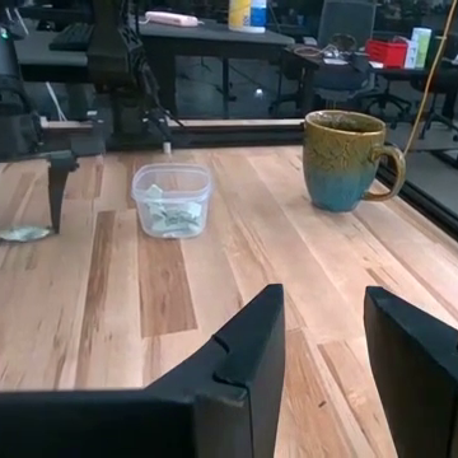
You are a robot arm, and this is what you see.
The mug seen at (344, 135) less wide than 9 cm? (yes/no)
no

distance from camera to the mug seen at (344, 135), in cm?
47.4

